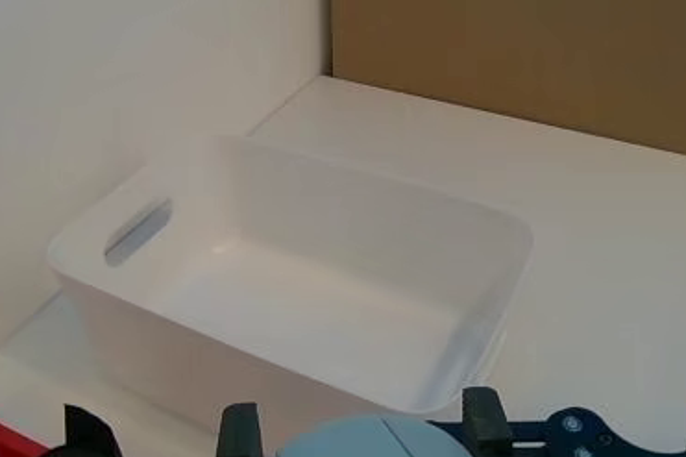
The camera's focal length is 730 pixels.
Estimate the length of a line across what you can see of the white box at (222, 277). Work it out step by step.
Actual span ≈ 30.5 cm
Opposite edges: (68, 229), (491, 362)
Apparent span = √((491 − 68)² + (362 − 229)²) = 443 px
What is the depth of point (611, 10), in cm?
73.2
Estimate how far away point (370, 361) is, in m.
0.556
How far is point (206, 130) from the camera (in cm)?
76.2
